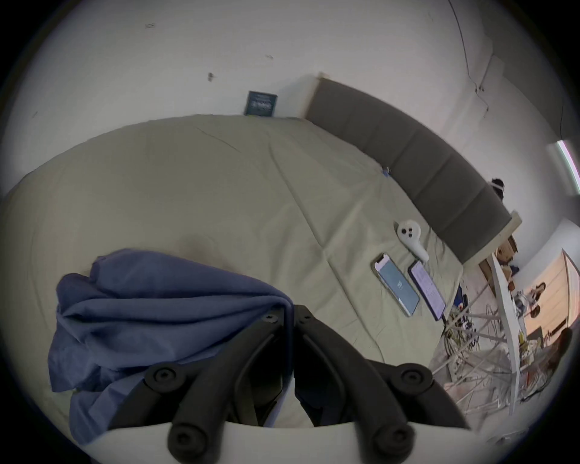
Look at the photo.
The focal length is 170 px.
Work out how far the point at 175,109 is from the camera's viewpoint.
55.4 cm
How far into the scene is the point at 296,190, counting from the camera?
34.0 cm
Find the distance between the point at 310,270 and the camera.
24.1 cm
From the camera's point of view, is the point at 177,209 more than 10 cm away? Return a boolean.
true
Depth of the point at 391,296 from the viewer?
26.3 cm
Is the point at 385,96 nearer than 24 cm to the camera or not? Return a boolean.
false
